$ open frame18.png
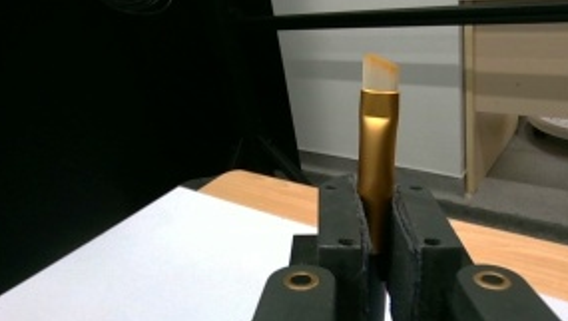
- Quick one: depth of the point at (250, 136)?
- Looking through the camera, the point at (250, 136) is about 1.67 m away.
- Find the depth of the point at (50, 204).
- The camera sees the point at (50, 204) at a depth of 1.29 m.
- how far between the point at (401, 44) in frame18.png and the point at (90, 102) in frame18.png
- A string stretched from the point at (401, 44) in frame18.png to the point at (90, 102) in frame18.png would measure 0.97 m.
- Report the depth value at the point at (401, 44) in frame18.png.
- Measured from the camera, the point at (401, 44) in frame18.png is 1.40 m away.
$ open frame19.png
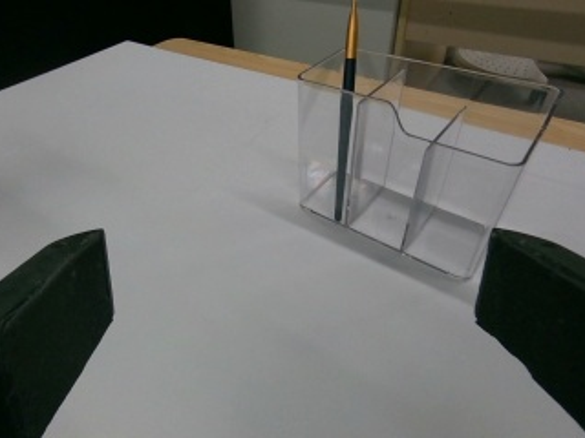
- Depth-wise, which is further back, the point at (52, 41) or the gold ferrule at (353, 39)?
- Comparing the point at (52, 41) with the gold ferrule at (353, 39), the object at greater depth is the point at (52, 41).
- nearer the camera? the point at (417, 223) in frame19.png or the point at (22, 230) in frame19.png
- Between the point at (417, 223) in frame19.png and the point at (22, 230) in frame19.png, the one more in the foreground is the point at (417, 223) in frame19.png.
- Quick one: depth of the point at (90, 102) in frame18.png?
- The point at (90, 102) in frame18.png lies at roughly 1.34 m from the camera.
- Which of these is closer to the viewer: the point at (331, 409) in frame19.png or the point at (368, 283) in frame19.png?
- When the point at (331, 409) in frame19.png and the point at (368, 283) in frame19.png are compared by distance to the camera, the closer is the point at (331, 409) in frame19.png.
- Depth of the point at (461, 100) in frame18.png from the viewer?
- The camera sees the point at (461, 100) in frame18.png at a depth of 1.35 m.
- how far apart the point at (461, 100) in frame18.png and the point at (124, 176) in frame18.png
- Measured in 3D, the distance from the point at (461, 100) in frame18.png to the point at (124, 176) in frame18.png is 1.11 m.
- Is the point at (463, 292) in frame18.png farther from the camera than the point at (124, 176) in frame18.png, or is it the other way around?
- Of the pair the point at (463, 292) in frame18.png and the point at (124, 176) in frame18.png, the one farther out is the point at (124, 176) in frame18.png.
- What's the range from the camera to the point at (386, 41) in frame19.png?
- The depth at the point at (386, 41) in frame19.png is 1.41 m.
